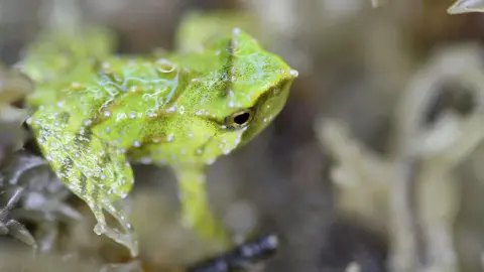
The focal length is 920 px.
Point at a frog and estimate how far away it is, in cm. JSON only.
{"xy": [149, 116], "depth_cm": 6.0}
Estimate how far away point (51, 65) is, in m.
0.077
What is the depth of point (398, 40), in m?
0.085
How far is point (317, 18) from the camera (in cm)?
8.4
